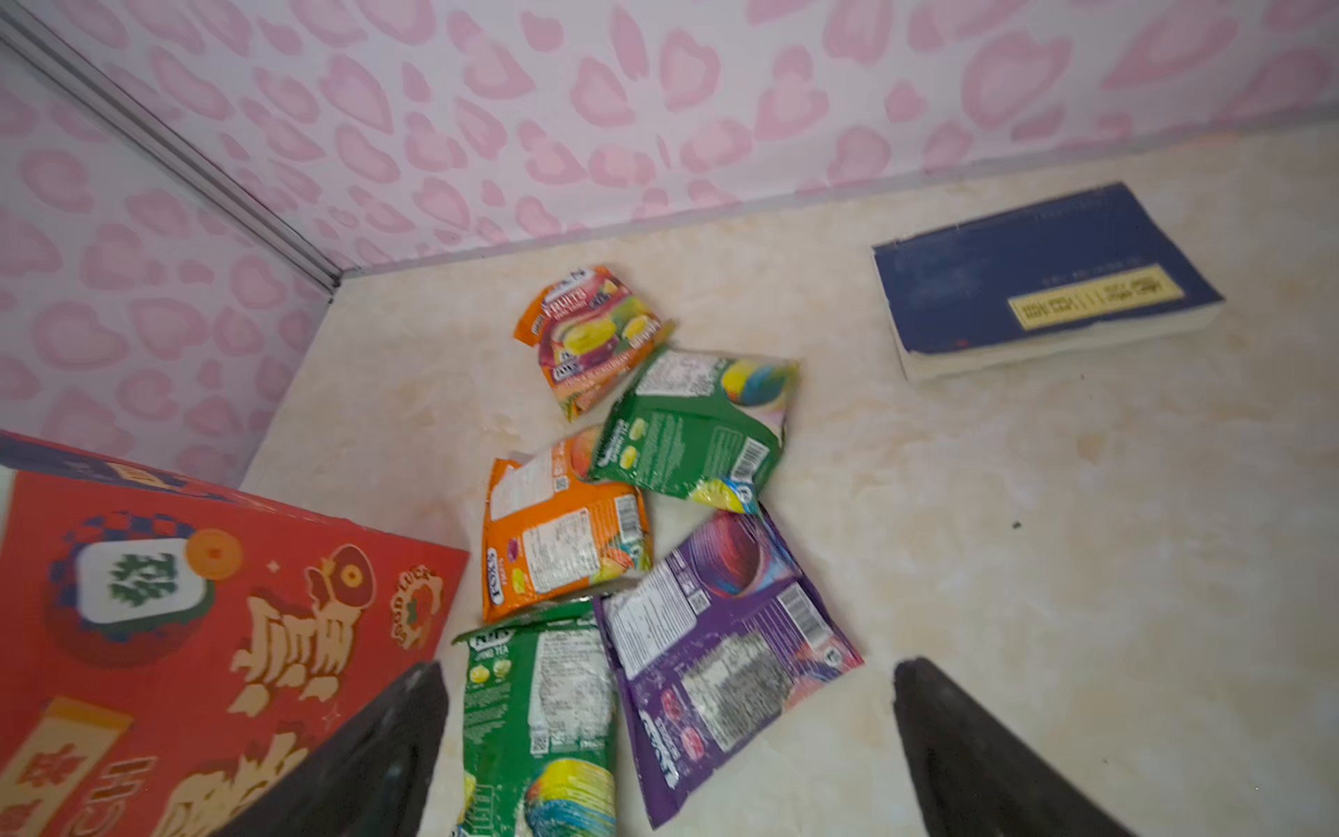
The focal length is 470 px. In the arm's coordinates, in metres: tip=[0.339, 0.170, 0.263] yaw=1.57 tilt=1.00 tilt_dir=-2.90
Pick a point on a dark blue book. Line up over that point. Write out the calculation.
Dark blue book: pixel (1043, 283)
Where the gripper would land: (791, 686)
Offset right in the image ≈ 0.214 m
Offset up in the image ≈ 0.246 m
Image right, in the arm's axes = (cos(yaw), sin(yaw)) = (cos(1.57), sin(1.57)) = (0.001, 1.000)
Image up, in the arm's axes = (-sin(yaw), cos(yaw)) = (-1.000, 0.001)
Move = offset right × image right + offset up × image up = 0.214 × (0.001, 1.000) + 0.246 × (-1.000, 0.001) = (-0.246, 0.214) m
New position = tip + move = (0.339, 0.170) + (-0.246, 0.214) = (0.093, 0.384) m
Length of the move = √((-0.246)² + 0.214²) = 0.326 m
Lined up already (within 0.02 m)? 0.326 ≥ 0.02, so no
